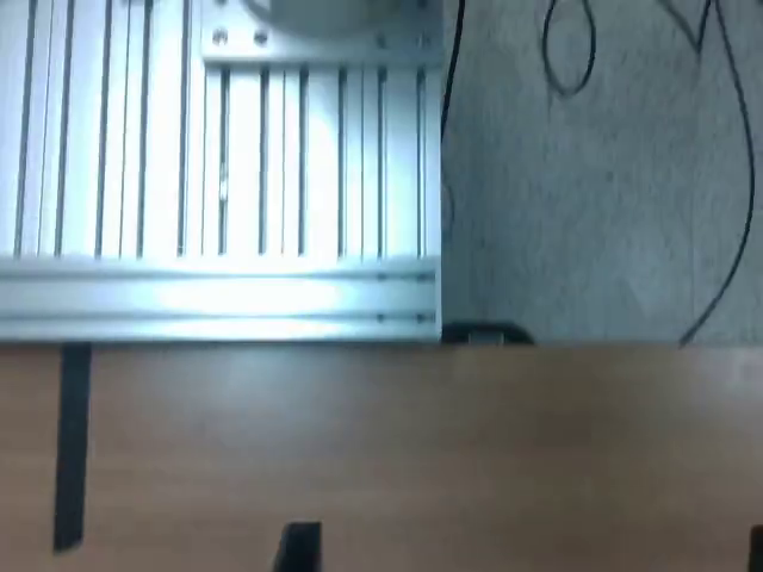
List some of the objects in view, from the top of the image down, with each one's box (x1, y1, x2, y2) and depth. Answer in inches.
silver aluminum profile plate: [201, 0, 443, 66]; 21.5 in
silver aluminum profile plate: [0, 259, 440, 342]; 21.3 in
black tape strip: [54, 344, 92, 553]; 23.3 in

